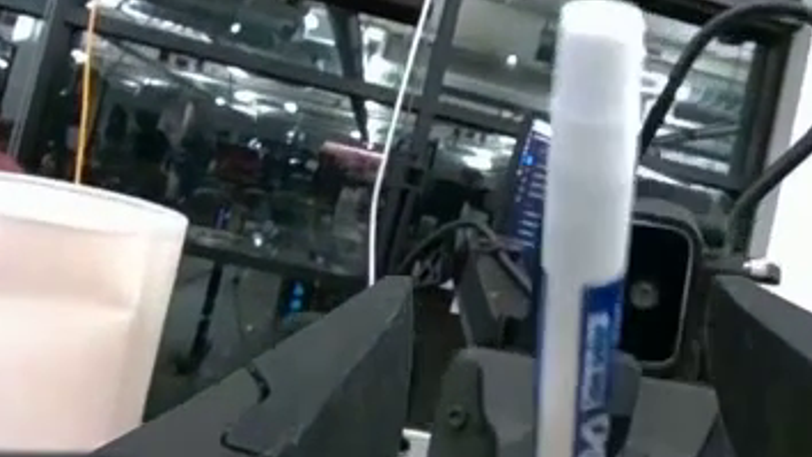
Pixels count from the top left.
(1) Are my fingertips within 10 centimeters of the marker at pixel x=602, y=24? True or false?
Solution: true
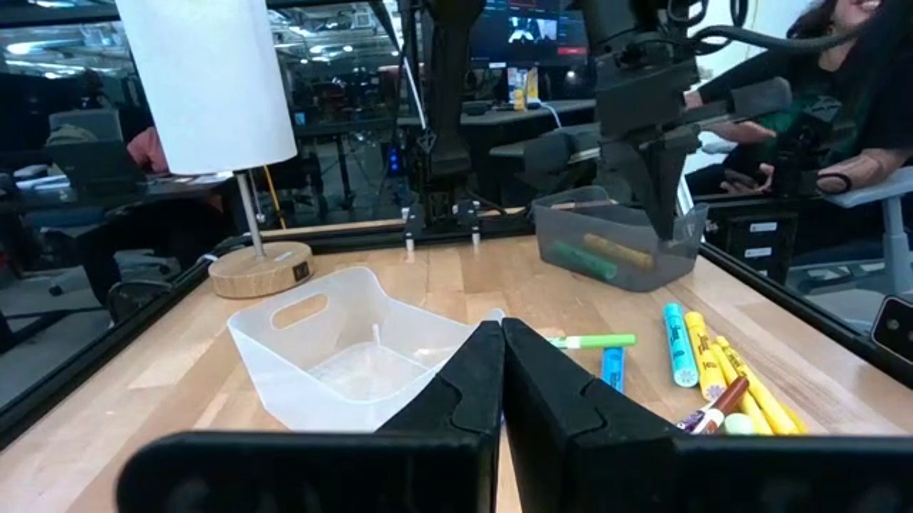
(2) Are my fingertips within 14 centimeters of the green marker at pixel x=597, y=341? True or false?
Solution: false
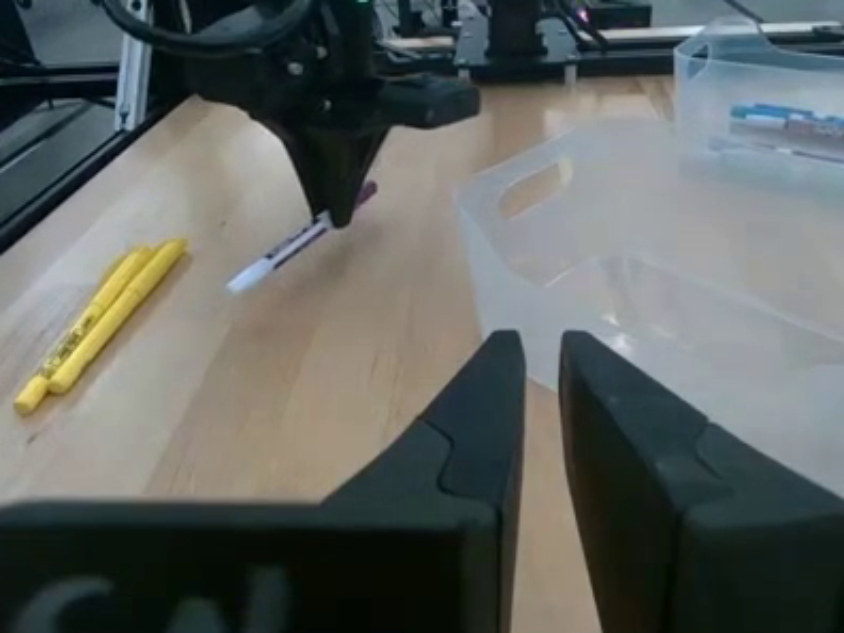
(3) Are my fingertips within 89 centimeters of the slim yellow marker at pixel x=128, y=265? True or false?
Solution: true
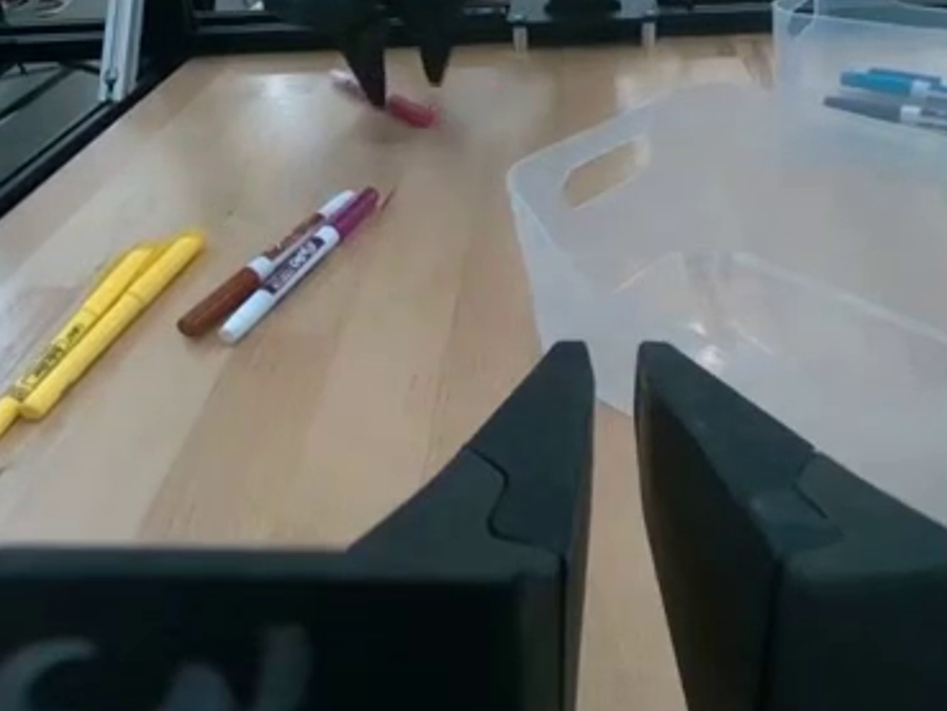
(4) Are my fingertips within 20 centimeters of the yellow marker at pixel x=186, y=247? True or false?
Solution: false
